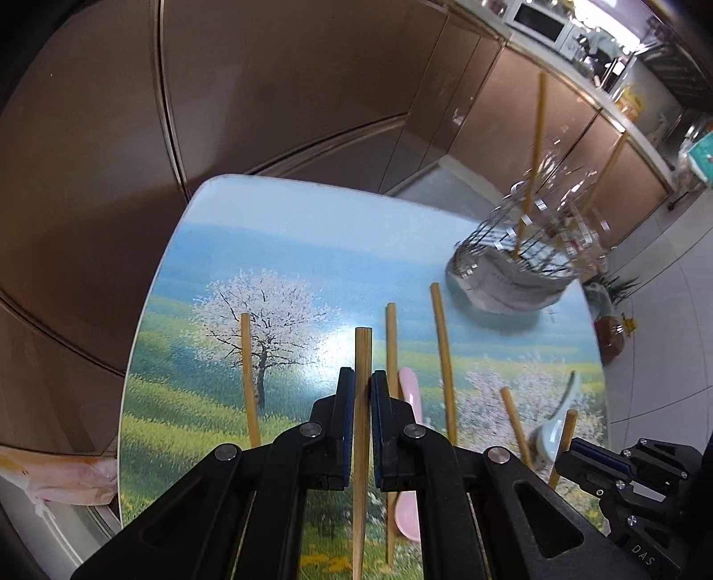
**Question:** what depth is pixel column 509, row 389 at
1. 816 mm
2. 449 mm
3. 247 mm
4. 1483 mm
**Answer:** 3. 247 mm

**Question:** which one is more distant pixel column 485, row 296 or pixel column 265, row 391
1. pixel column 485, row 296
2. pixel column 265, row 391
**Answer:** 1. pixel column 485, row 296

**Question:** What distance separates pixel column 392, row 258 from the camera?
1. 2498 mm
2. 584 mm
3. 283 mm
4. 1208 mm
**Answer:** 3. 283 mm

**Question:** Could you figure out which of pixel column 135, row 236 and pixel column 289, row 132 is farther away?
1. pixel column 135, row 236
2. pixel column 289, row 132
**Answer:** 2. pixel column 289, row 132

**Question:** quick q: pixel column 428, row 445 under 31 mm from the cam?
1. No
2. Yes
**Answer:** 1. No

